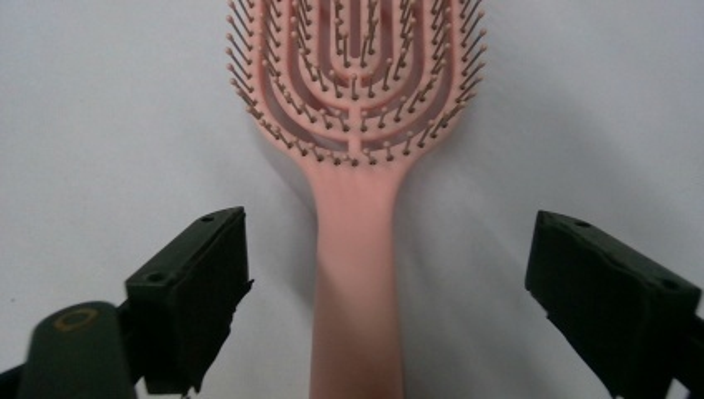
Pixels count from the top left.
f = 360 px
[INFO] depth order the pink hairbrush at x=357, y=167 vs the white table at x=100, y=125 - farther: the white table
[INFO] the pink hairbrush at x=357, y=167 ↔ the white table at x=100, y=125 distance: 9.2 cm
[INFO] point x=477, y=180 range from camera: 11.7 cm
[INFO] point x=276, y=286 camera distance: 11.8 cm
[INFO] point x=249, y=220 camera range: 11.9 cm
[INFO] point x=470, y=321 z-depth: 11.6 cm
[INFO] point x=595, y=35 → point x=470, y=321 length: 10.2 cm
